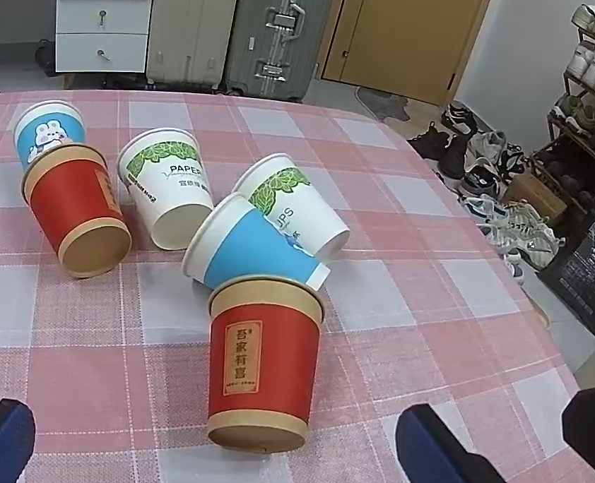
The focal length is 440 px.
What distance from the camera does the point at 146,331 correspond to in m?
0.273

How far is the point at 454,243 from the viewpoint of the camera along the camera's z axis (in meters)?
0.475

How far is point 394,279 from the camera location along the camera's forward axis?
393 millimetres

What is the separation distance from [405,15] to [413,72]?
365mm

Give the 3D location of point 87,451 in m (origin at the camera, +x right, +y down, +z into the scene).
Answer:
(-0.113, 0.116, 0.199)

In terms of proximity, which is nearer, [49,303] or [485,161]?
[49,303]

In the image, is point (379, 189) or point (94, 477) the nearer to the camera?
point (94, 477)

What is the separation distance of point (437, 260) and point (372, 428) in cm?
22.2

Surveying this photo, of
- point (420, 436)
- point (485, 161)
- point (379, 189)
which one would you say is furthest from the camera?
point (485, 161)

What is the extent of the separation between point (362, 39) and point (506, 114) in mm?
935

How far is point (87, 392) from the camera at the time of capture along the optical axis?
22.6cm

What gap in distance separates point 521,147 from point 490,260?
209.8 centimetres

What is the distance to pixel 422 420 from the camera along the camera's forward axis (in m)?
0.103

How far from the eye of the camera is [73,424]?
0.679 feet

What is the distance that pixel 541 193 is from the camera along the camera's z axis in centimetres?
159.9

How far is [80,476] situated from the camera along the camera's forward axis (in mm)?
187

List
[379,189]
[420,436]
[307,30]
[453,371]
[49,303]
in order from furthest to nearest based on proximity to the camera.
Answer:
[307,30] → [379,189] → [453,371] → [49,303] → [420,436]

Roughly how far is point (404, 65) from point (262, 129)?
6.962 ft

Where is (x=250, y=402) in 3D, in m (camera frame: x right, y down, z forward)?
(-0.021, 0.079, 0.202)

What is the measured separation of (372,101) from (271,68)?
80.7cm

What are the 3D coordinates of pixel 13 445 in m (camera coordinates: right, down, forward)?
(-0.069, 0.050, 0.081)

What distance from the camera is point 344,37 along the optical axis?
2.138 m
